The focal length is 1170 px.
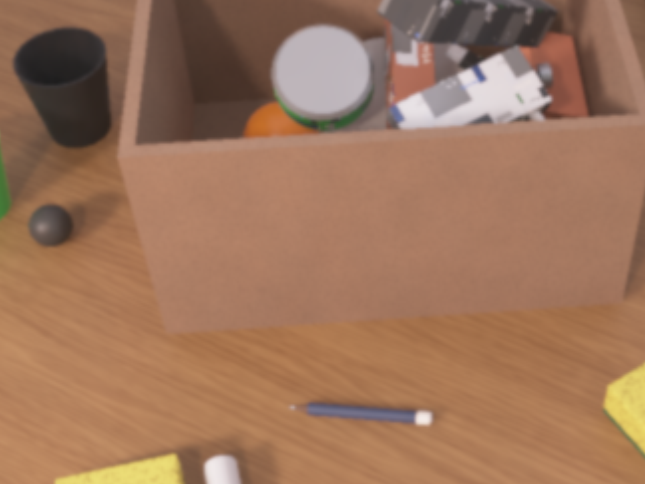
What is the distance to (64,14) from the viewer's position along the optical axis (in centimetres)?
133.2

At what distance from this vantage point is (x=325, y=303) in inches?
39.77

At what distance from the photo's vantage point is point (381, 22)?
114.3 centimetres

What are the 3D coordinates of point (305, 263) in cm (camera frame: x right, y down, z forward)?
(-1.4, 1.8, 96.8)

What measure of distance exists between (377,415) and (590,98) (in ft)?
1.128

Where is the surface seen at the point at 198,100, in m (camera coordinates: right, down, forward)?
(-0.128, -0.146, 1.216)

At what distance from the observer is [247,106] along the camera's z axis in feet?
3.978

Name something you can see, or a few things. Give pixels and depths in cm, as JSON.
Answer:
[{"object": "box", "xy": [464, 10], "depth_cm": 90.9}]

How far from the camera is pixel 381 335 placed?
3.343ft

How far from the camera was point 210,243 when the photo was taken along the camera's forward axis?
946 millimetres

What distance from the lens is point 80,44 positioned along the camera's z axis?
117.7 cm

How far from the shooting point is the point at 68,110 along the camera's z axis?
1.141 metres
